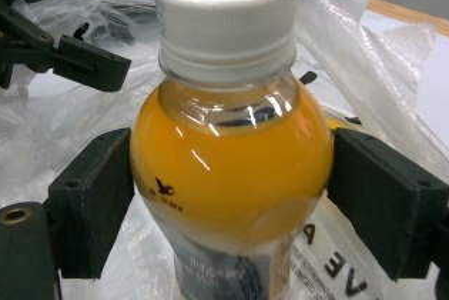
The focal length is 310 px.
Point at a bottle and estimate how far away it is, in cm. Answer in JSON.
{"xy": [233, 136], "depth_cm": 6.8}
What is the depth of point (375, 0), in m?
0.474
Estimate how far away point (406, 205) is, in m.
0.069
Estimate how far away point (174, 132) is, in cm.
7.2
